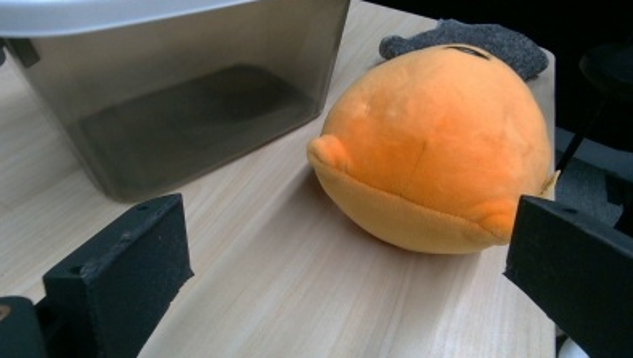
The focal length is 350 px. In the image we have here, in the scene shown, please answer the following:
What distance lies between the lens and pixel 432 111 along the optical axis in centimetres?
16.4

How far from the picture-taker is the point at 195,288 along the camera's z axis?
0.622ft

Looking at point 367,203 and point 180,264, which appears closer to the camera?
point 180,264

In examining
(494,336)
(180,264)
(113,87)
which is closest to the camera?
(180,264)

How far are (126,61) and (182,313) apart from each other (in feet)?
0.417

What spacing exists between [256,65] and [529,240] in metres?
0.179

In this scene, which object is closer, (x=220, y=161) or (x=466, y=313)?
(x=466, y=313)

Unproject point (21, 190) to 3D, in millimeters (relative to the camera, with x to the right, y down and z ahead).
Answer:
(-196, 7, 228)

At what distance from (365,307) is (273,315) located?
1.97 inches

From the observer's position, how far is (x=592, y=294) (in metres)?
0.070

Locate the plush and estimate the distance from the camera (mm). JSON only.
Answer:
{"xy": [437, 145], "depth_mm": 160}

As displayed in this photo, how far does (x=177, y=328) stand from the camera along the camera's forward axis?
17.4cm

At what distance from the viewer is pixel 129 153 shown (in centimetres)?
19.3

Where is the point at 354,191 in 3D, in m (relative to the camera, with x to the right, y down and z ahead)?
(0.019, 0.007, 0.175)

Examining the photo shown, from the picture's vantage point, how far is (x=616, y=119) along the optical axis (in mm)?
1048

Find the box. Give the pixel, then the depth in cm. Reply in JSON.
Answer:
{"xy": [185, 97], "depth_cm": 19.4}

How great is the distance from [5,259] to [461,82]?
26.4cm

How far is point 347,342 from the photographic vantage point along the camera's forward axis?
0.578ft

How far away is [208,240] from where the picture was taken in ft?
0.699
